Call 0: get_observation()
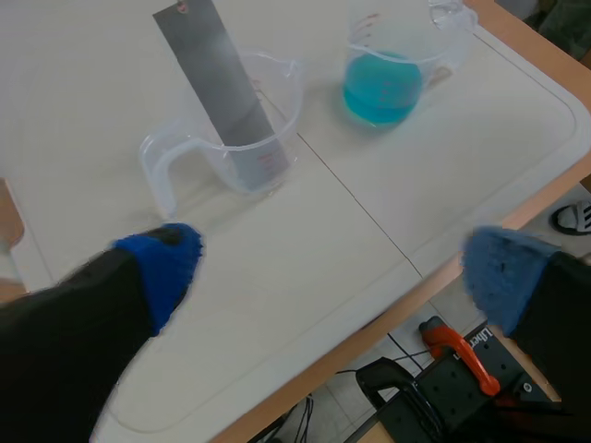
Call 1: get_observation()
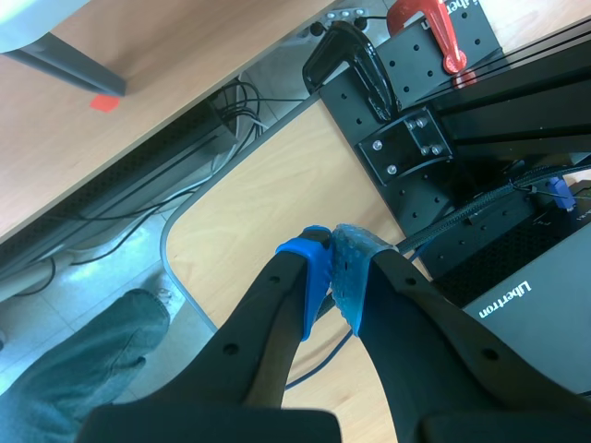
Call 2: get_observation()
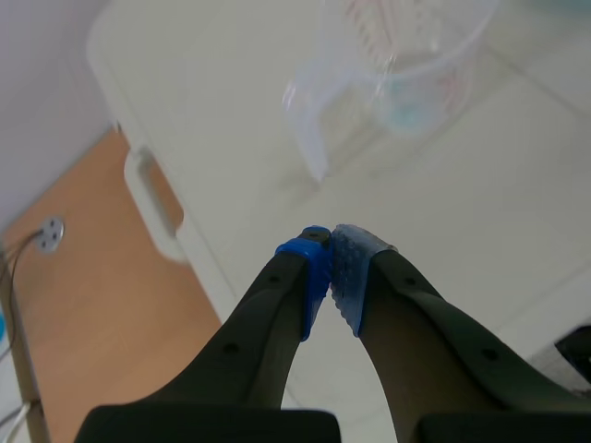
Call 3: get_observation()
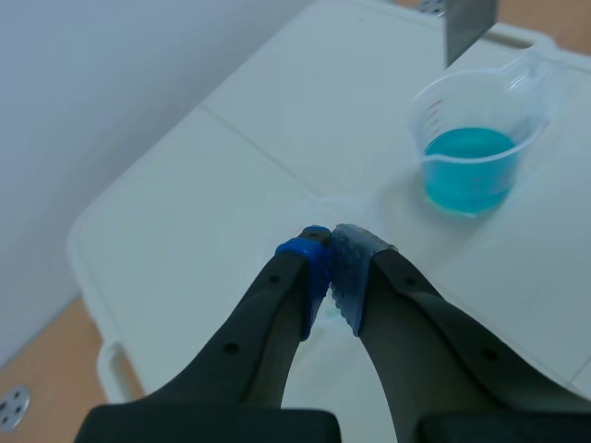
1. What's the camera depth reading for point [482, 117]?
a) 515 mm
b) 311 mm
b
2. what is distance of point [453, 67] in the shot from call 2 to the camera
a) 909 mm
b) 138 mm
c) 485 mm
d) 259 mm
d
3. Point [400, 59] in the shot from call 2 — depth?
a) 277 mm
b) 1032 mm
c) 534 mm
a
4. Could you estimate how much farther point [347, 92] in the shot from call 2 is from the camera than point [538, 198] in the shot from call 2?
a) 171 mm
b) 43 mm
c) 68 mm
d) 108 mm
c
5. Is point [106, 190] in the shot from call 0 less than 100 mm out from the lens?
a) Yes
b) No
b
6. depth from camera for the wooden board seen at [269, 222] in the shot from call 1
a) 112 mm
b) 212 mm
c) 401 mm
c
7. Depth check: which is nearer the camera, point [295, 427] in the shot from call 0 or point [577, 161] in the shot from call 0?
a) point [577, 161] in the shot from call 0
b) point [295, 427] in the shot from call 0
a
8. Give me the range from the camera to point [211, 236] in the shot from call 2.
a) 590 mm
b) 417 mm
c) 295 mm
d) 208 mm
c
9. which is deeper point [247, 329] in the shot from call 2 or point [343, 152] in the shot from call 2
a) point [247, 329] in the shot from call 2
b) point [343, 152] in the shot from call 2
b
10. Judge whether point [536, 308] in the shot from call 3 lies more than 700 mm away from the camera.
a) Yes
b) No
b
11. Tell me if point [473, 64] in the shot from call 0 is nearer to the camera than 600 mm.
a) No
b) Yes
b
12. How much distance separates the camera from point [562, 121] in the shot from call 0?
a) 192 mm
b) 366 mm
b
